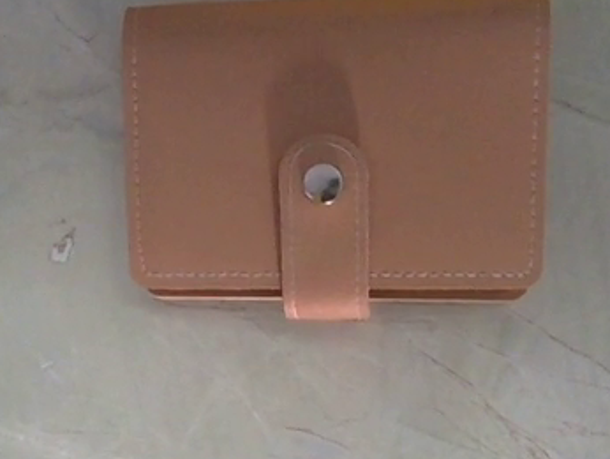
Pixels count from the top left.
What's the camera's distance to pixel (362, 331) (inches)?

7.5 in

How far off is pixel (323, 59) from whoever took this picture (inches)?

6.8 in

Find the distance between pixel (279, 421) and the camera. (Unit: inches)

7.6 in

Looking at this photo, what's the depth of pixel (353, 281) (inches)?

6.7 in

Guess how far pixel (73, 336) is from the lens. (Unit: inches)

7.9 in

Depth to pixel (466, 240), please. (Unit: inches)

6.7 in

